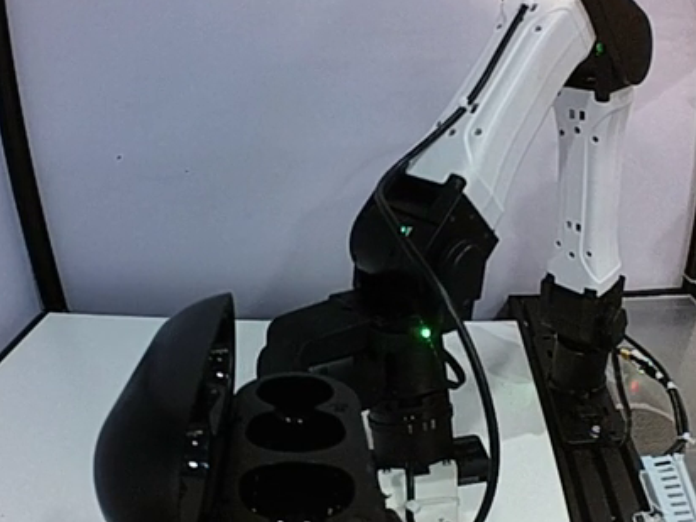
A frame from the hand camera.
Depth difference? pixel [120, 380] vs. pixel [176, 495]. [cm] Close to 61 cm.
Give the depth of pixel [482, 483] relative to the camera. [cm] It's 50 cm away.
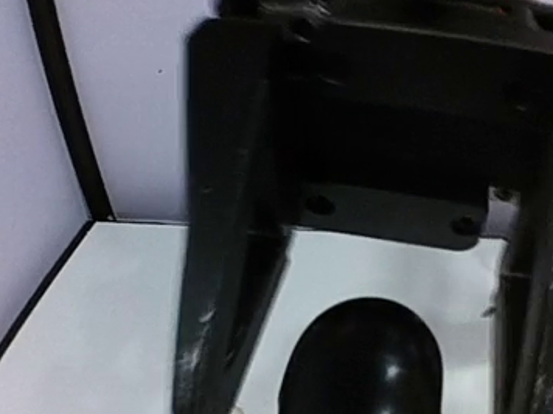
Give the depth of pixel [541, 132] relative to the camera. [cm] It's 11 cm away.
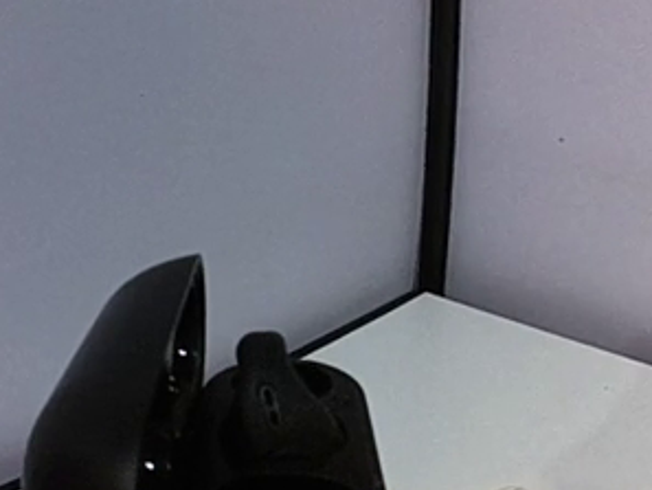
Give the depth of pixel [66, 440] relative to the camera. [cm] It's 8 cm away.
